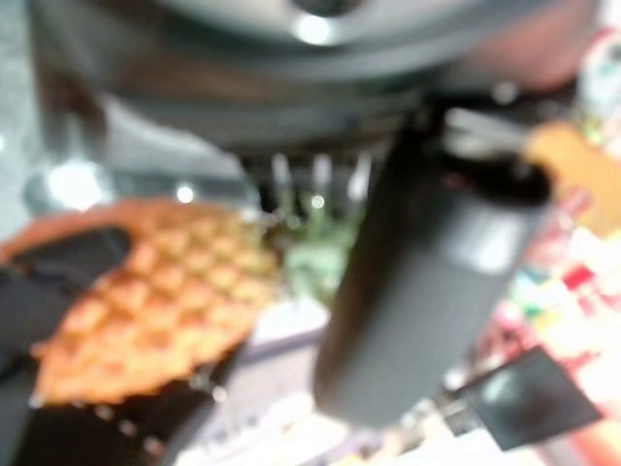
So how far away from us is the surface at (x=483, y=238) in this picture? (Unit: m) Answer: 0.047m
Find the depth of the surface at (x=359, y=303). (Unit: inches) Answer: 2.6in
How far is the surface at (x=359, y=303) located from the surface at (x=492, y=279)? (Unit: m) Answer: 0.027m
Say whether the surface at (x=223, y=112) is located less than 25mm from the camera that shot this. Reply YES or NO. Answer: NO
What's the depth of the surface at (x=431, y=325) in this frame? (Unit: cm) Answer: 6.0cm
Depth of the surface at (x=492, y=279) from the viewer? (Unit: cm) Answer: 5.2cm
